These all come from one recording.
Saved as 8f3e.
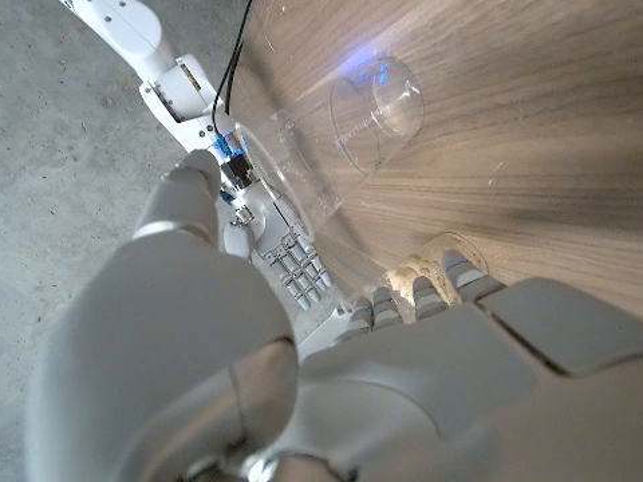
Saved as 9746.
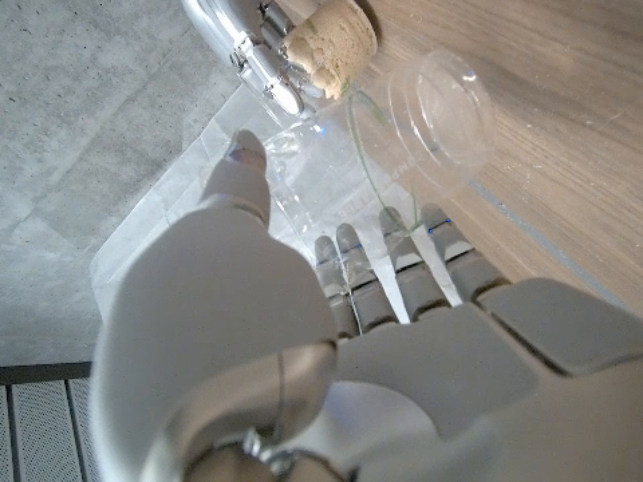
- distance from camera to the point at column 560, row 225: 26.3 cm.
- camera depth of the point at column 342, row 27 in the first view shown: 25.7 cm.
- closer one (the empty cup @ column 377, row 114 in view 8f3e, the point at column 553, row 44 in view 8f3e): The point at column 553, row 44 in view 8f3e.
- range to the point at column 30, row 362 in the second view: 131.5 cm.
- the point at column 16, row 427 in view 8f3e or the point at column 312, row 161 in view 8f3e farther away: The point at column 16, row 427 in view 8f3e.
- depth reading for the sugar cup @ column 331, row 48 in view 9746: 28.2 cm.
